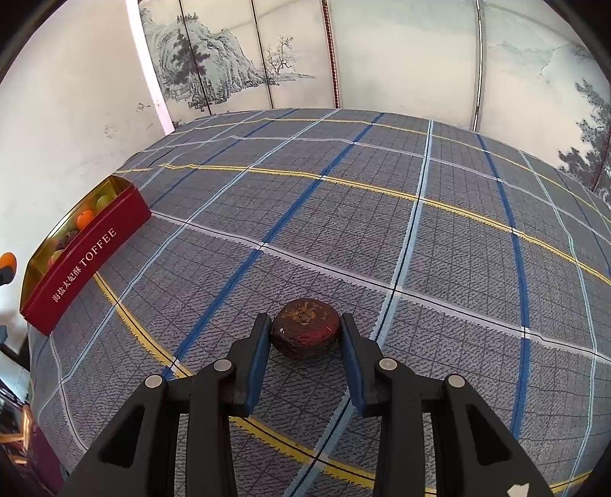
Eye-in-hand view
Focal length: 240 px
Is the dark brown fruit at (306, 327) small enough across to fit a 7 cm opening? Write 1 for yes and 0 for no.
1
